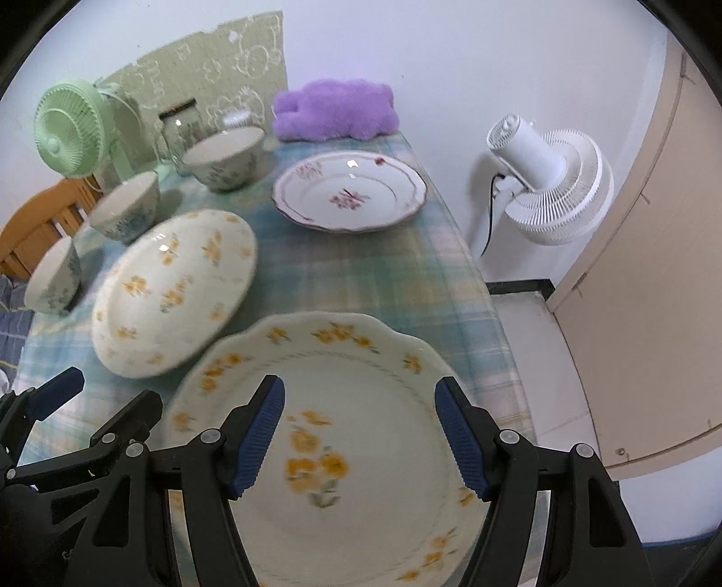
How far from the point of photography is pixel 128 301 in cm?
22.8

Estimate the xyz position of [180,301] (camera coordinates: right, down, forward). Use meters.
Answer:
(-0.179, -0.008, 0.238)

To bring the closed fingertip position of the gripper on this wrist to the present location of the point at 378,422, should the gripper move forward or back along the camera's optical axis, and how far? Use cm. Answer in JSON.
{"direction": "forward", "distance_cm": 5.0}

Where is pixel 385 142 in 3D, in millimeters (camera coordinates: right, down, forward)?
(46, -294, 427)

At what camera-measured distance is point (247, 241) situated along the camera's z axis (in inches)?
9.44

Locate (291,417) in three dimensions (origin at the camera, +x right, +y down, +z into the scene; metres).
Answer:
(-0.047, 0.075, 0.181)

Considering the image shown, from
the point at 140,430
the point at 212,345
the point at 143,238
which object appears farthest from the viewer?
the point at 143,238

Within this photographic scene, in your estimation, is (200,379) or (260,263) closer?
(200,379)

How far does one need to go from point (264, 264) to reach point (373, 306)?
119 mm

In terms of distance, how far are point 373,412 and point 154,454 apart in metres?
0.144

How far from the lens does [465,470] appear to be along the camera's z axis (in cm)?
7.3

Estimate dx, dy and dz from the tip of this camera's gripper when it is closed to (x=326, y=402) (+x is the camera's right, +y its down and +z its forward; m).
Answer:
(-0.023, 0.028, 0.057)

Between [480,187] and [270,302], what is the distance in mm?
665

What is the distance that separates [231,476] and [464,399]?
0.081 m

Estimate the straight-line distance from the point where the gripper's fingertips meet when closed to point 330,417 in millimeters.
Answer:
68

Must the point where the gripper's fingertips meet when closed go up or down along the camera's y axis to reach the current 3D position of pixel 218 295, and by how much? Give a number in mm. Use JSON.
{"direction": "up", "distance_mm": 48}

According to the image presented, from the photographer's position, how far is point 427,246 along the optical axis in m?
0.280

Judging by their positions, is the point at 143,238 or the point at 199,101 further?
the point at 199,101

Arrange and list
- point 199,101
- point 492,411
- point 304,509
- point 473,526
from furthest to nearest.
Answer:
point 199,101 > point 492,411 > point 304,509 > point 473,526

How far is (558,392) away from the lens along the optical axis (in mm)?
883

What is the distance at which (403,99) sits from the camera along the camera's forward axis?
45.0 cm

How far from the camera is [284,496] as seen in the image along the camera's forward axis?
151 millimetres

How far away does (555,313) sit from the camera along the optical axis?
105.4 cm

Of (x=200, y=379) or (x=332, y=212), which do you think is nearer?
(x=200, y=379)

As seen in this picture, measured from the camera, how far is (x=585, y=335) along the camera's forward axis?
2.848 ft

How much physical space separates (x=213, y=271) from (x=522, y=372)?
1087 millimetres

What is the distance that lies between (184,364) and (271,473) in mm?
122
